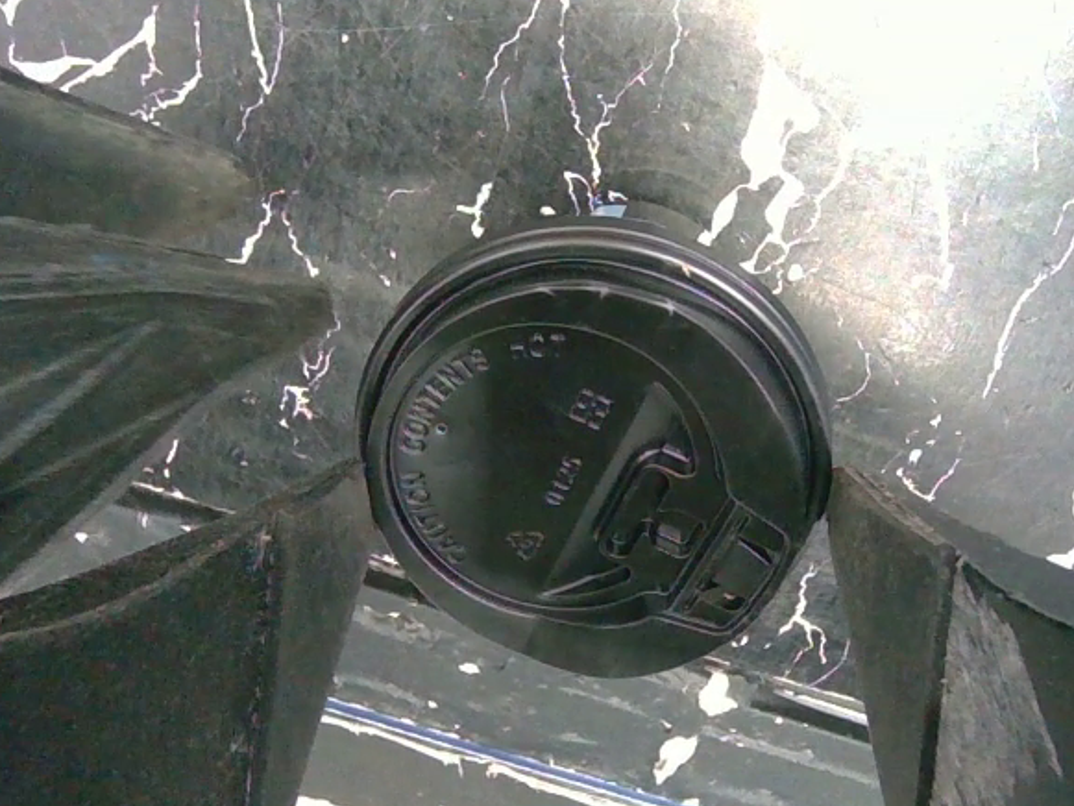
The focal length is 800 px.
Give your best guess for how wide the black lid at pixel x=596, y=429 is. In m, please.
0.081 m

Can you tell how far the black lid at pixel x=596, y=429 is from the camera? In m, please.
0.137 m

